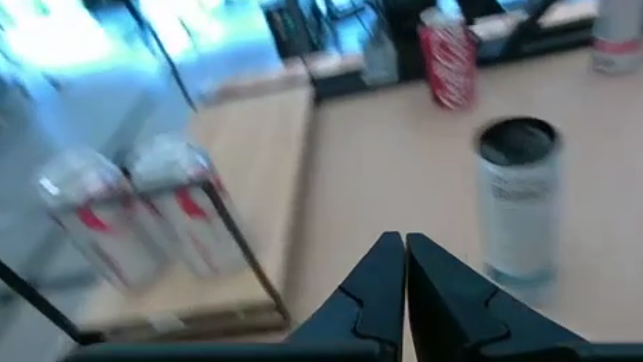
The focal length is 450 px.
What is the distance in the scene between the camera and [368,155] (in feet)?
1.923

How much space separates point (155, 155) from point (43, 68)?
4.313 m

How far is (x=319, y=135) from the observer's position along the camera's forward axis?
0.655m

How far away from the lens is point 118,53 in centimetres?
414.1

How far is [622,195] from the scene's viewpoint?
16.40 inches

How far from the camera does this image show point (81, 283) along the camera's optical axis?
1.824 meters

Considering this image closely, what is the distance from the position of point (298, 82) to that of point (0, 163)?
2.895 meters

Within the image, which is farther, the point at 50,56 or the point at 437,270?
the point at 50,56

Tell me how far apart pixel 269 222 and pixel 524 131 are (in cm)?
26.6

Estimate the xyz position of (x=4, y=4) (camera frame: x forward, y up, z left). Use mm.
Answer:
(3709, 1385, 2473)

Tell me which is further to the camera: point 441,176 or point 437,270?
point 441,176

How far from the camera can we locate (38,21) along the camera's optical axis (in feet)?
12.793

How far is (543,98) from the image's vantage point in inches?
22.81

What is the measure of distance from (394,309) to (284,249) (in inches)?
14.51

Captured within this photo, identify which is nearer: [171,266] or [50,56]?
[171,266]

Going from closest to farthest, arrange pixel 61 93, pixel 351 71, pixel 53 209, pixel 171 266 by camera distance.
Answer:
pixel 53 209 < pixel 171 266 < pixel 351 71 < pixel 61 93

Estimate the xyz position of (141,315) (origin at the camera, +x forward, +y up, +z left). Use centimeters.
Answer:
(40.6, -11.6, 15.5)

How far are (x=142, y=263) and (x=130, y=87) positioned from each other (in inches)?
130.38

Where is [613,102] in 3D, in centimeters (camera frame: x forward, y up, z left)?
(53.0, 9.9, -36.5)

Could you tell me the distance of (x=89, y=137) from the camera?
2.895 m

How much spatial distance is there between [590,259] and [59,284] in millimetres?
1973

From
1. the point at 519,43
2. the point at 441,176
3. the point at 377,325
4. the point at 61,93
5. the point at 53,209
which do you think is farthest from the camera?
the point at 61,93

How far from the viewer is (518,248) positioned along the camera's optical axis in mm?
307
